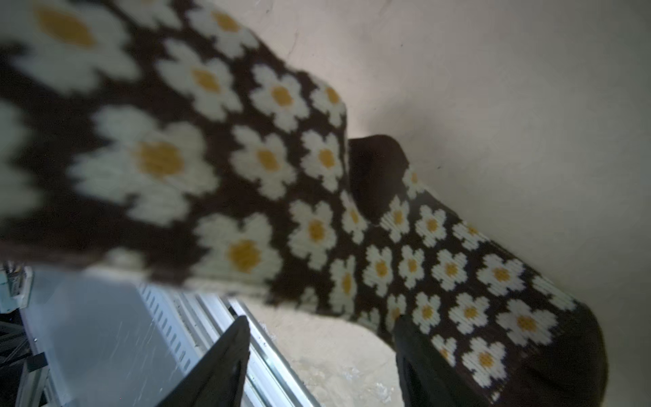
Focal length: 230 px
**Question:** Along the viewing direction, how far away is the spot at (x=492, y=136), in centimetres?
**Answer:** 12.8 centimetres.

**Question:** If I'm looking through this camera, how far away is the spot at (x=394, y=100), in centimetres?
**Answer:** 15.2 centimetres.

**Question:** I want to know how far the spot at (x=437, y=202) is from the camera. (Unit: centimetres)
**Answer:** 13.9 centimetres.

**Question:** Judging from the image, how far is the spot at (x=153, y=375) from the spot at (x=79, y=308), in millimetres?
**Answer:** 239 millimetres.

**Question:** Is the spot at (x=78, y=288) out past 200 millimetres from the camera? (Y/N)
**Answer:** Y.

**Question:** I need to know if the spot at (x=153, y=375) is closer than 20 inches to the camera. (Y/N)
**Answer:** Y.

